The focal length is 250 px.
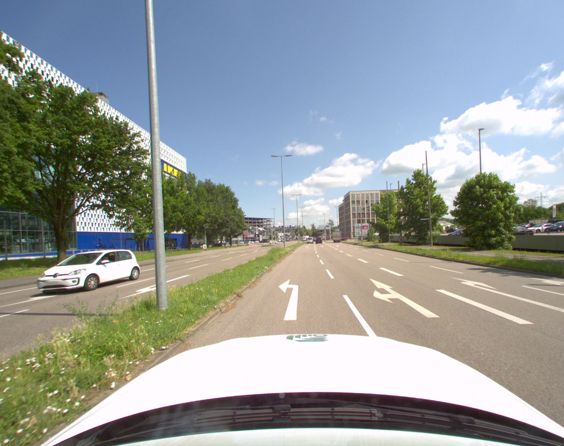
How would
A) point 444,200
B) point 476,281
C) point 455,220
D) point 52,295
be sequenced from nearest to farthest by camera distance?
point 476,281 < point 52,295 < point 455,220 < point 444,200

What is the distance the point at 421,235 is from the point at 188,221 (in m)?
37.3

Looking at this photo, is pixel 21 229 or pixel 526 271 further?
pixel 21 229

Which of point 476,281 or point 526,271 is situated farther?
point 526,271

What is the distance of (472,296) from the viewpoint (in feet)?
20.0

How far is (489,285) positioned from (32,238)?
64.1 m

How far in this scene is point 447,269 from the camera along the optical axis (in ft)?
38.2

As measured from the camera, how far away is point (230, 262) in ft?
66.0

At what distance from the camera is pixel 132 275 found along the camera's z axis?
39.4 ft

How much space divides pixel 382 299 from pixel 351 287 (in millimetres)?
1729

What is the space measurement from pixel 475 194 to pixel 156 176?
24.2m

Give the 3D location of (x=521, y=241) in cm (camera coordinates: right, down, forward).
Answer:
(2377, 184, 2308)

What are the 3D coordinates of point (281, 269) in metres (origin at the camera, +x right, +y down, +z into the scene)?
(0.03, 2.46, 13.47)

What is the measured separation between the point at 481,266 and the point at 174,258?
99.6 feet

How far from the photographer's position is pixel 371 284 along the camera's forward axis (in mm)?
8231

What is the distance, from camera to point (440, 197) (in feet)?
105

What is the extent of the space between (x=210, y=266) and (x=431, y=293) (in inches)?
552

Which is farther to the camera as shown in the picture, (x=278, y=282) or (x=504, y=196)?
(x=504, y=196)

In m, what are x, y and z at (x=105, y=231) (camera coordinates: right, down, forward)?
(-32.42, 1.79, 49.88)

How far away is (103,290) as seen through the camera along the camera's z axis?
986cm

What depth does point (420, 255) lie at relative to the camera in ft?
67.4

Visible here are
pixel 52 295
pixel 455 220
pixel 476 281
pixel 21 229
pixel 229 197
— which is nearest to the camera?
pixel 476 281

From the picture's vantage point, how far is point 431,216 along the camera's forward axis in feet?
94.8
